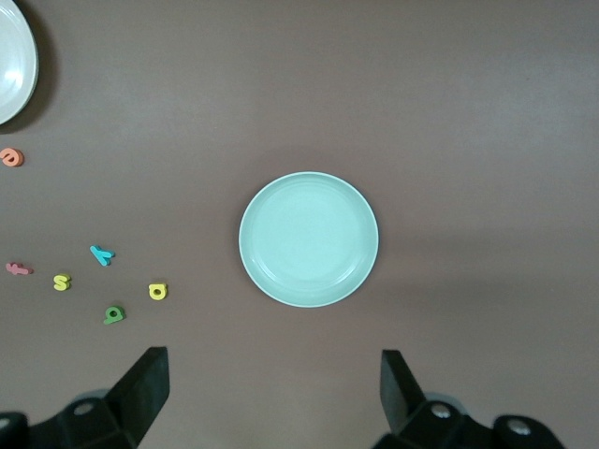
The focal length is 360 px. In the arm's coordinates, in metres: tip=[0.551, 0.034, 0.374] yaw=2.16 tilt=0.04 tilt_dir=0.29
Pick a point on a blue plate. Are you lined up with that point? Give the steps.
Blue plate: at (309, 233)
Going straight down, the gripper lands at: (295, 226)
Error right in the picture ≈ 0.021 m
Error up in the picture ≈ -0.010 m
Picture right, in the arm's axes = (cos(yaw), sin(yaw)) = (cos(2.16), sin(2.16)) = (-0.556, 0.831)
Picture up, in the arm's axes = (-sin(yaw), cos(yaw)) = (-0.831, -0.556)
Move = error right * picture right + error up * picture up = 0.021 * (-0.556, 0.831) + (-0.010) * (-0.831, -0.556) = (-0.003, 0.023) m
New position = tip + move = (0.551, 0.034) + (-0.003, 0.023) = (0.548, 0.057) m
Length of the move = sqrt((-0.003)^2 + 0.023^2) = 0.023 m
Lined up (within 0.02 m)? 0.023 >= 0.02, so no
